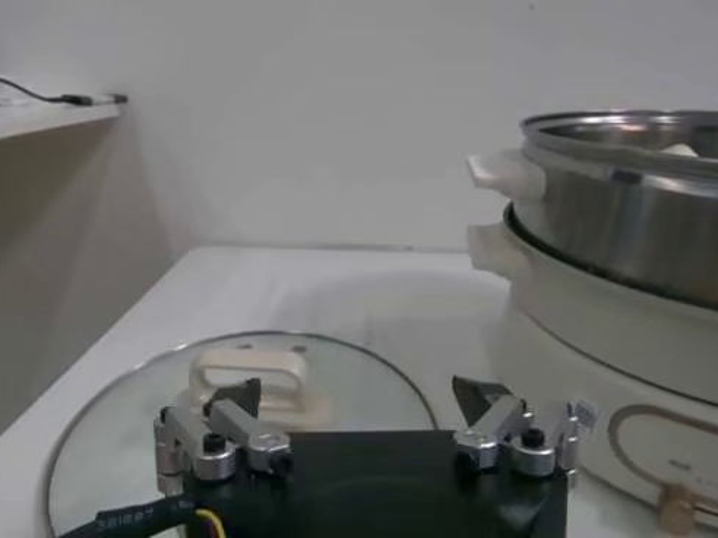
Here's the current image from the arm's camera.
<question>What distance separates point (x=319, y=443) from the camera?</question>
<answer>Maybe 0.160 m.</answer>
<question>Give the pixel coordinates of the steamer. If something is missing from the image, reply none.</question>
<answer>(x=651, y=205)</answer>
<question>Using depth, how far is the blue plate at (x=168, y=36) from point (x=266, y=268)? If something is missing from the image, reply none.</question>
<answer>none</answer>
<question>Point (x=625, y=505) — depth?</question>
<answer>Its depth is about 0.315 m.</answer>
<question>Does this frame include the lid? Answer yes or no.</question>
<answer>yes</answer>
